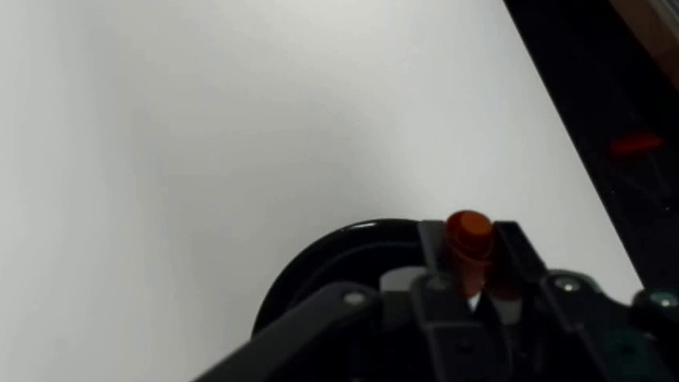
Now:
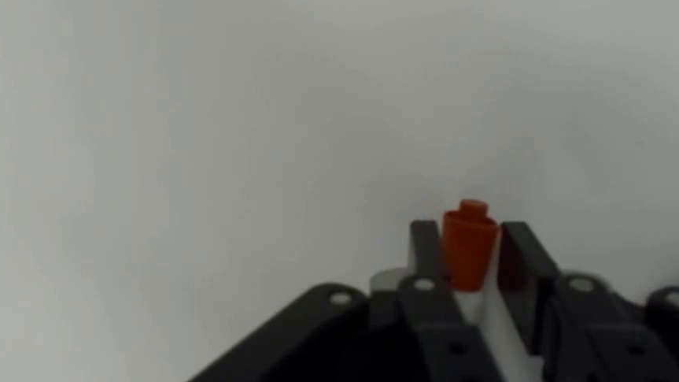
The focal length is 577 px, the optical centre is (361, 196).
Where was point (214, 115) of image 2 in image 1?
[90, 51]
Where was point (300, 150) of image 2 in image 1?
[140, 88]
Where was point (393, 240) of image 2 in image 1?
[183, 162]
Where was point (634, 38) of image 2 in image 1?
[360, 79]
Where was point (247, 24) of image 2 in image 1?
[131, 5]
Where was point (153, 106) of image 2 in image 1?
[51, 35]
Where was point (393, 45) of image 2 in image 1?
[217, 42]
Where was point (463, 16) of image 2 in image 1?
[264, 38]
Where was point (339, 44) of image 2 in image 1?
[185, 32]
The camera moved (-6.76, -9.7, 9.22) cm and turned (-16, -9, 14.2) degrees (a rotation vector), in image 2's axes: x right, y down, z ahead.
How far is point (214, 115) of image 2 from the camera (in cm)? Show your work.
In image 1: (90, 51)
Lens distortion: small
With the camera's turn undone = (90, 51) rotated by (16, 9, -14.2) degrees = (126, -54)
Parallax in y = -54 - 115 = -169 px
Pixels from centre = -54 - 196 = -250 px
Depth = (focal length * move down - pixels from centre * move ahead) / parallax = (577 * (-9.7) - (-250) * 9.22) / (-169) = (-5596.9 - (-2305)) / (-169) = -3291.9 / (-169) = 19.5 cm
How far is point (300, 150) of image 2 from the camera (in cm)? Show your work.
In image 1: (140, 88)
Lens distortion: small
With the camera's turn undone = (140, 88) rotated by (16, 9, -14.2) degrees = (185, -30)
Parallax in y = -30 - 150 = -180 px
Pixels from centre = -30 - 196 = -226 px
Depth = (focal length * move down - pixels from centre * move ahead) / parallax = (577 * (-9.7) - (-226) * 9.22) / (-180) = (-5596.9 - (-2083.72)) / (-180) = -3513.18 / (-180) = 19.5 cm
